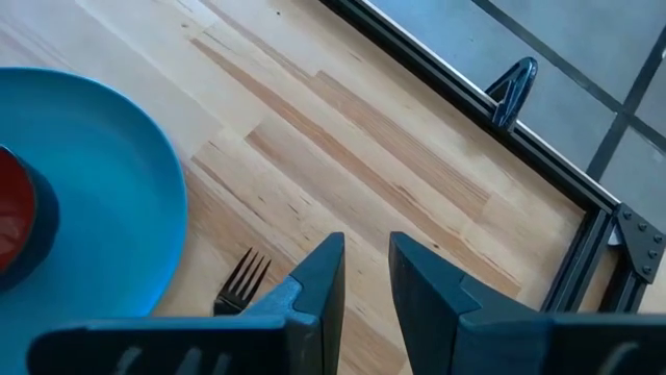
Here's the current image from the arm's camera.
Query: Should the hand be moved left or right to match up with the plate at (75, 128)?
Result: left
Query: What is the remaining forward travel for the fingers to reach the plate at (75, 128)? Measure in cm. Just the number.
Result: 20.9
